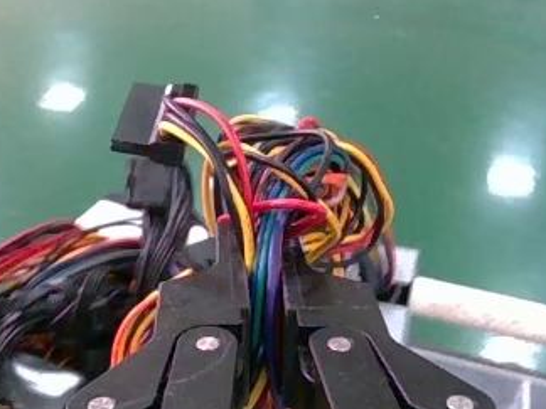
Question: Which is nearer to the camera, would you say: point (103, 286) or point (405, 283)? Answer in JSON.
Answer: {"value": "point (103, 286)"}

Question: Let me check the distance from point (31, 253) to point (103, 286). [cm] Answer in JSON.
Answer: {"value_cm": 5.9}

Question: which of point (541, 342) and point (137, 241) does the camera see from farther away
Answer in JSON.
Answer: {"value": "point (541, 342)"}

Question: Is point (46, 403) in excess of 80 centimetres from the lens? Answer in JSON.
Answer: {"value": false}

